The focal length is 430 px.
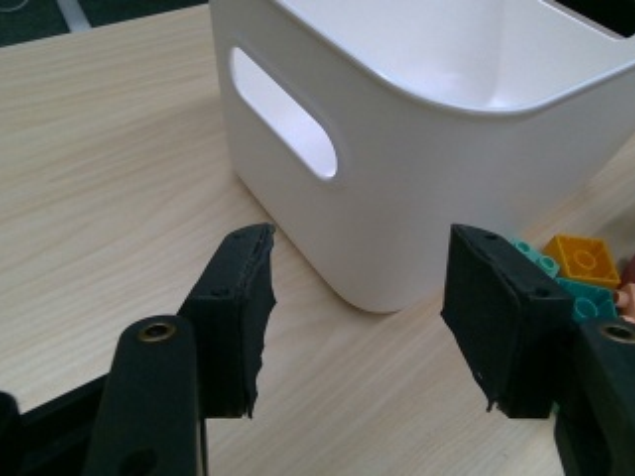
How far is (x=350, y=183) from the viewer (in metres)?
0.170

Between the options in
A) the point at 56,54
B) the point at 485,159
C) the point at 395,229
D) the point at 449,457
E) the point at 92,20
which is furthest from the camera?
the point at 92,20

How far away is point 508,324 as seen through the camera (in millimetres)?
75

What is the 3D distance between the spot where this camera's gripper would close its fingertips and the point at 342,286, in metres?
0.117

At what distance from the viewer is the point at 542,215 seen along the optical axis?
0.281m

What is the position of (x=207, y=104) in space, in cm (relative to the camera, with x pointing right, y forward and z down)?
(-8.8, 34.7, -10.8)

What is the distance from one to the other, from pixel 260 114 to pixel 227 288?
14.7 centimetres

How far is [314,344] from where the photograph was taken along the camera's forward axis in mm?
231

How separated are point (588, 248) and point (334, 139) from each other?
20.0 centimetres

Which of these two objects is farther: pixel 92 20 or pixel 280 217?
pixel 92 20

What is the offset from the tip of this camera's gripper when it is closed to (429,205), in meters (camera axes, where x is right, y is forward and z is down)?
(0.031, 0.047, -0.020)

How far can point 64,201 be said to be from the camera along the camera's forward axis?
0.274 meters

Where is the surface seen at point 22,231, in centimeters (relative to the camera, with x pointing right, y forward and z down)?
(-17.6, 25.8, -0.4)

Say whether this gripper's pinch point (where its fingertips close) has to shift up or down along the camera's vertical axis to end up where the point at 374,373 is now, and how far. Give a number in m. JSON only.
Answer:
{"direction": "down", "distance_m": 0.063}

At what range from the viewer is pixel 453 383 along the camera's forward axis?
0.225 m

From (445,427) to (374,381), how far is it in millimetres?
41

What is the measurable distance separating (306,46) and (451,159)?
0.208 ft

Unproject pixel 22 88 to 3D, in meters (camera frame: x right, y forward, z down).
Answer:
(-0.231, 0.339, -0.118)

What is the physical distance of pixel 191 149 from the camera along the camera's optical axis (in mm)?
312

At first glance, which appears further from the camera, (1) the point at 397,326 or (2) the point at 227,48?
(1) the point at 397,326

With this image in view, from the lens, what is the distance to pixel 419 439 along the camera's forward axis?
0.678 ft

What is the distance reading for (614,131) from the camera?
8.34 inches

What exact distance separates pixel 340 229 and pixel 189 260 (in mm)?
106

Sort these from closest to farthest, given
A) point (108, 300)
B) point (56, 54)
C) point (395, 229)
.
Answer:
point (395, 229)
point (108, 300)
point (56, 54)

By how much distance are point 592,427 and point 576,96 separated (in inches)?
4.37

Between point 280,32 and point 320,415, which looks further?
point 320,415

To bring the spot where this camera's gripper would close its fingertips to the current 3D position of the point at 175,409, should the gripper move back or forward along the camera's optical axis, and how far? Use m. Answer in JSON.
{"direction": "back", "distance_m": 0.058}
